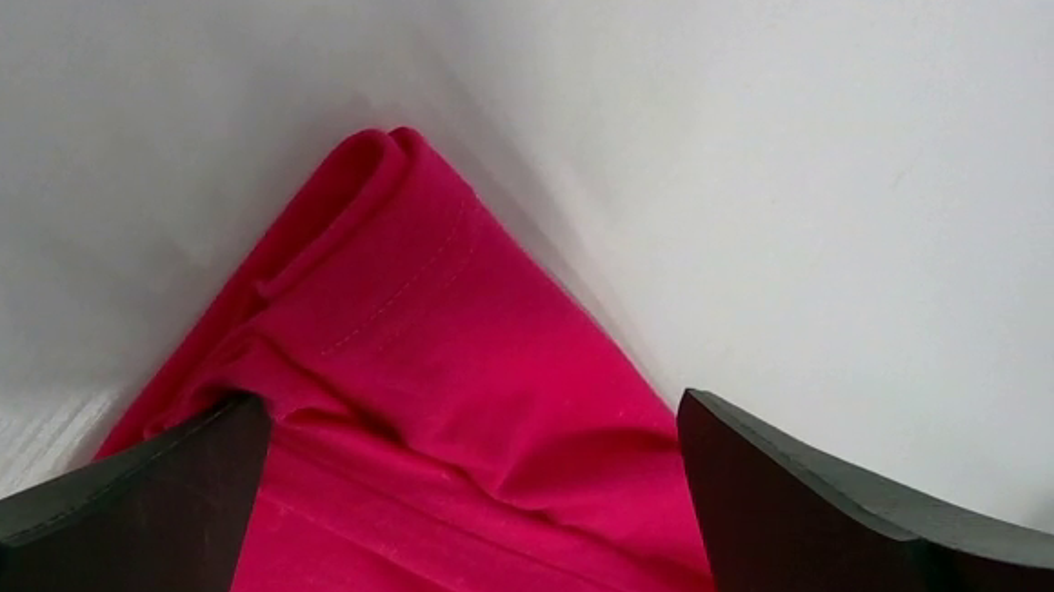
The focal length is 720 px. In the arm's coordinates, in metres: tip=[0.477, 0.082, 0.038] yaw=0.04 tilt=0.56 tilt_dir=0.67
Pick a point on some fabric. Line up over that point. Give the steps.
Fabric: at (471, 569)
Going straight down, the gripper lands at: (438, 364)
Gap right in the image ≈ 0.006 m
Gap up in the image ≈ -0.073 m
Image right, in the arm's axes = (cos(yaw), sin(yaw)) = (cos(0.04), sin(0.04)) = (0.999, 0.040)
Image up, in the arm's axes = (-sin(yaw), cos(yaw)) = (-0.040, 0.999)
Move = gap right · image right + gap up · image up = 0.006 · (0.999, 0.040) + (-0.073) · (-0.040, 0.999) = (0.009, -0.073) m
New position = tip + move = (0.477, 0.082) + (0.009, -0.073) = (0.486, 0.009) m
Distance to move = √(0.009² + (-0.073)²) = 0.074 m
Lined up before the move (within 0.02 m)? 0.074 ≥ 0.02, so no
